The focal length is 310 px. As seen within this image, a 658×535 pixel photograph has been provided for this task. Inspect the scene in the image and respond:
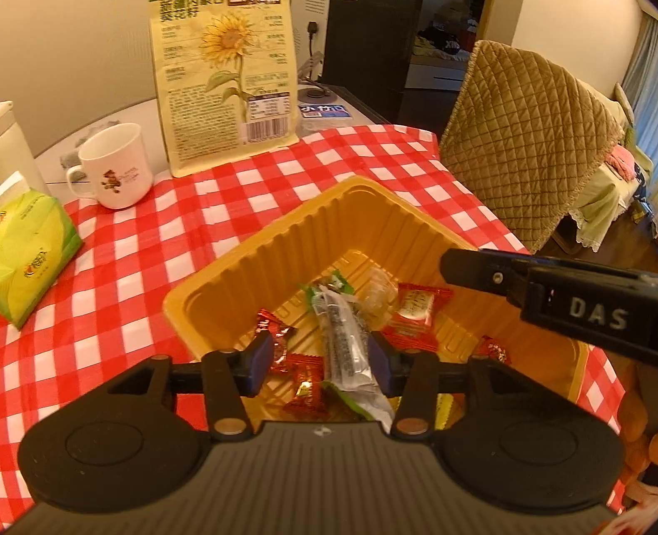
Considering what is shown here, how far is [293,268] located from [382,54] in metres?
0.796

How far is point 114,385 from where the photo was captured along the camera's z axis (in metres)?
0.068

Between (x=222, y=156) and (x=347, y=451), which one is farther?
(x=222, y=156)

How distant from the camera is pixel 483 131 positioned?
0.686 metres

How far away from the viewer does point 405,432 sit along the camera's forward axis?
0.191 ft

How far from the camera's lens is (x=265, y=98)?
369 mm

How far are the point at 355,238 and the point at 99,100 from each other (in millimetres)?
997

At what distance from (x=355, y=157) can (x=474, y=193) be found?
1.757ft

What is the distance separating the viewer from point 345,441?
0.186 feet

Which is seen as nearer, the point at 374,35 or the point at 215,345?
the point at 215,345

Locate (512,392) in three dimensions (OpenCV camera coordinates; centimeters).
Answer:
(5.4, 3.7, 7.4)

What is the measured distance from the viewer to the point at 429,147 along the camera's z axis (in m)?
0.496

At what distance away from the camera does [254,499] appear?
4.0 centimetres

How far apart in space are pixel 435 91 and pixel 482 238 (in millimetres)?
3395

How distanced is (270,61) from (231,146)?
132 mm

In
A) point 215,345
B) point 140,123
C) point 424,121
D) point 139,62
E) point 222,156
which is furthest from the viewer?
point 424,121

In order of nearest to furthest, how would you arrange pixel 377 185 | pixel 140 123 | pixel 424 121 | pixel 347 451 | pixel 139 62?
pixel 347 451 < pixel 377 185 < pixel 140 123 < pixel 139 62 < pixel 424 121

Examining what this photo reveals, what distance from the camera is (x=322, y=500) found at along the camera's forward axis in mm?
41

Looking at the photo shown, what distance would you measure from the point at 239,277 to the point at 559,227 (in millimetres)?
1996

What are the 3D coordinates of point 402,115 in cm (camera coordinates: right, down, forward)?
(63.4, -129.5, 237.8)

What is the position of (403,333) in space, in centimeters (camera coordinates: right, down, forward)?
(6.0, 5.3, 24.0)

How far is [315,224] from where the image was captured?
10.12 inches

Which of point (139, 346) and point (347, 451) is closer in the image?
point (347, 451)
